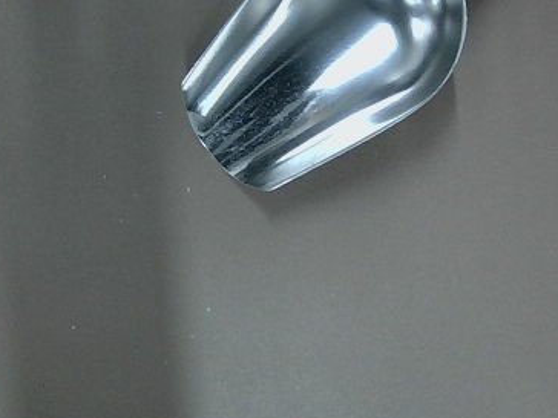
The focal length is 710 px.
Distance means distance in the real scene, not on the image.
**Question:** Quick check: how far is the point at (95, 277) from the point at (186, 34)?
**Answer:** approximately 13.4 cm

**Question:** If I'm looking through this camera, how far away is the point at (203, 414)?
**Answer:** approximately 37.3 cm

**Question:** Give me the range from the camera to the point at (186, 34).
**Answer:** approximately 36.2 cm

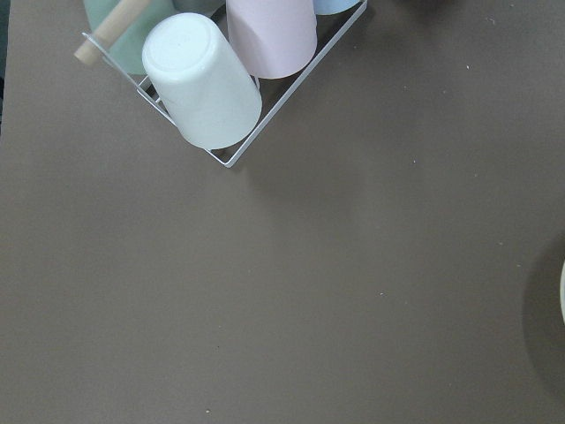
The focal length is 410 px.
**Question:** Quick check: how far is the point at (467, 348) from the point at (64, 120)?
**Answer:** approximately 48.2 cm

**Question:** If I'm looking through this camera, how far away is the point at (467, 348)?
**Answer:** approximately 38.4 cm

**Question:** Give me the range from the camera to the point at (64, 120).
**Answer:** approximately 45.8 cm

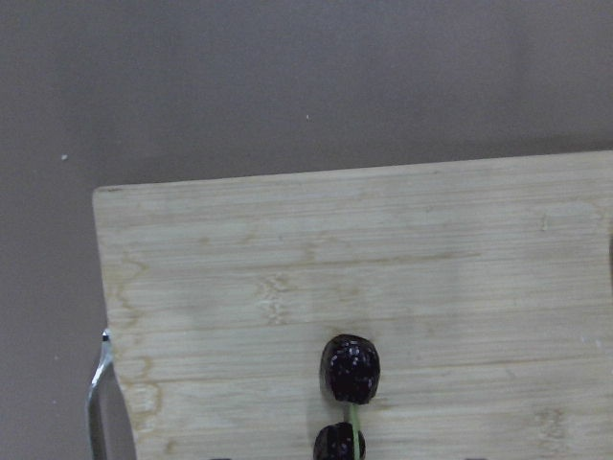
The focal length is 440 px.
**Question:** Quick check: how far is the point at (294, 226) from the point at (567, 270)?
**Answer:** approximately 12.1 cm

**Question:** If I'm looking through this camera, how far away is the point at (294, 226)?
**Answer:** approximately 19.2 cm

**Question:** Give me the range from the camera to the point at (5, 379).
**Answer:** approximately 21.5 cm

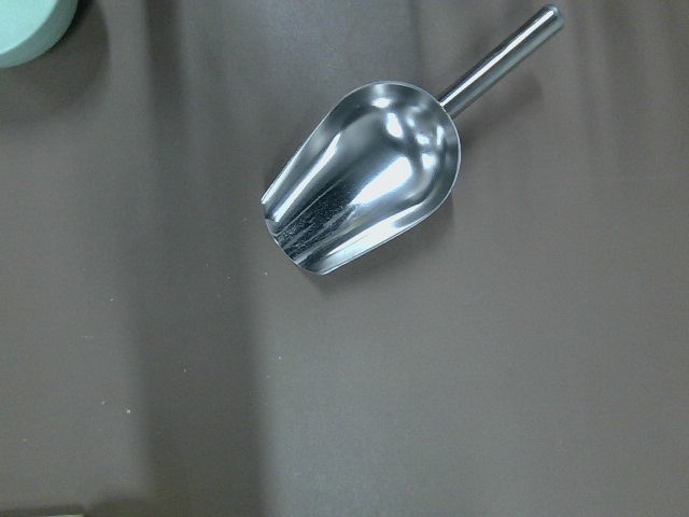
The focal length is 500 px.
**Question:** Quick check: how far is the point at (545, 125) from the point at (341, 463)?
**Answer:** approximately 29.1 cm

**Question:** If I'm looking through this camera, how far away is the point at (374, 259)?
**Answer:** approximately 36.7 cm

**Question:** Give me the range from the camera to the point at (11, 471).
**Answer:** approximately 36.3 cm

